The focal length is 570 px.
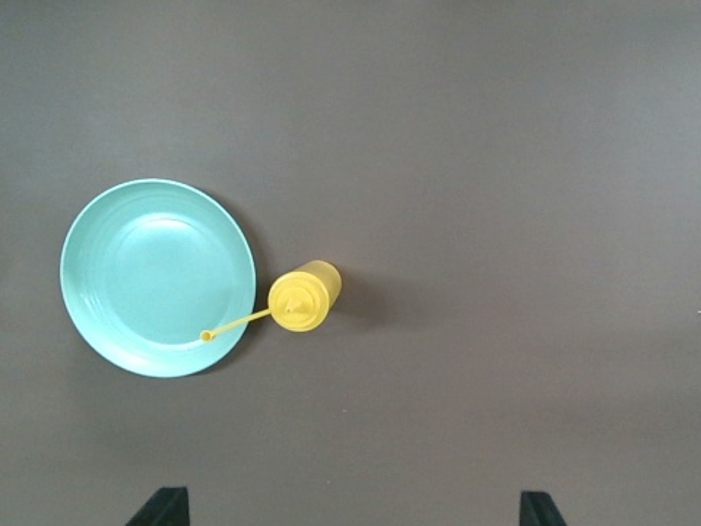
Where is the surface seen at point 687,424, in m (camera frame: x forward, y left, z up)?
(0.557, -0.355, -0.170)

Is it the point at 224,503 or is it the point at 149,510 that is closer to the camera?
the point at 149,510

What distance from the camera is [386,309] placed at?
0.580 metres

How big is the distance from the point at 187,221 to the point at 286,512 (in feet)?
1.081

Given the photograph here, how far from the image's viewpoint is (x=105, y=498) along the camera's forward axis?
63.3 cm

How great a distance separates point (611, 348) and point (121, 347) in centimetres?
50.6

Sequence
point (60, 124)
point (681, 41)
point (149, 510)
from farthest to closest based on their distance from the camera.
point (60, 124) > point (681, 41) > point (149, 510)

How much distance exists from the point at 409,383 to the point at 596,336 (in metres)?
0.199

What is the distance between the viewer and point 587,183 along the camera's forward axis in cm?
55.0

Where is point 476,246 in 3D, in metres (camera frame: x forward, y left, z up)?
(0.565, -0.128, 0.017)

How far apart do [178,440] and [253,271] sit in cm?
21.2

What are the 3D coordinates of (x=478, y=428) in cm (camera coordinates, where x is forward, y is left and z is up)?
(58.1, -13.5, -17.6)

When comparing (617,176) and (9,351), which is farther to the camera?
(9,351)

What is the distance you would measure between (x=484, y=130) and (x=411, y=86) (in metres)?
0.083

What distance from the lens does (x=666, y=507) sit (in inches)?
22.29

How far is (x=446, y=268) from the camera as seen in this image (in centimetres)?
57.0

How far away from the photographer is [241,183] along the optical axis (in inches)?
23.12

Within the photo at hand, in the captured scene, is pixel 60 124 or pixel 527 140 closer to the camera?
pixel 527 140

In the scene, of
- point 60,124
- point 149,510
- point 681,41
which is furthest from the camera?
point 60,124

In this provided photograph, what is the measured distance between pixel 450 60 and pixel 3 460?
0.643 m

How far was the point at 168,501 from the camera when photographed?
138 mm

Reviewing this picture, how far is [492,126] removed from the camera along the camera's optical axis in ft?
1.822

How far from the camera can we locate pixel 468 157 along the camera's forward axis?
0.560m
